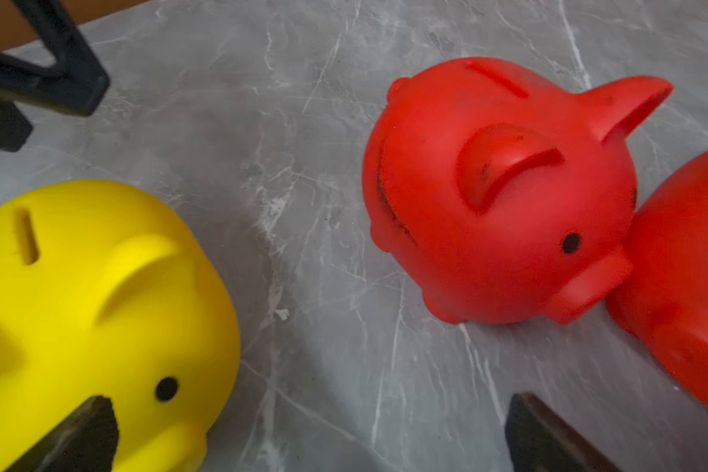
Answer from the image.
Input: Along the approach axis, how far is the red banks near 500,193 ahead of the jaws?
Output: about 6.1 centimeters
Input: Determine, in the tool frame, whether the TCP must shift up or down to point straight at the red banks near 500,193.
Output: up
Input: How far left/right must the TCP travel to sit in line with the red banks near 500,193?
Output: 6.4 centimeters right
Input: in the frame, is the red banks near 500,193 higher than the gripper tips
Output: yes
